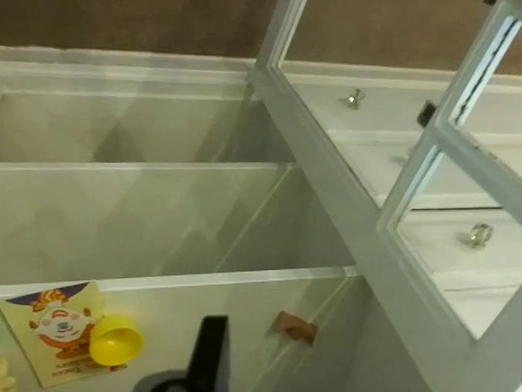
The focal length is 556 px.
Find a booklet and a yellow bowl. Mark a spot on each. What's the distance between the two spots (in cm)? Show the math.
Booklet: at (55, 334), depth ≈ 63.4 cm
Yellow bowl: at (114, 340), depth ≈ 62.9 cm
Offset across the image ≈ 6.9 cm
Depth offset = 63.4 - 62.9 = 0.5 cm
Distance = √(offset across the image² + depth offset²) = √(6.9² + 0.5²) = 6.9 cm
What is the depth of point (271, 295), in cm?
68.3
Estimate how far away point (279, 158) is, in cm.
109.7
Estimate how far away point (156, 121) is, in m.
1.112
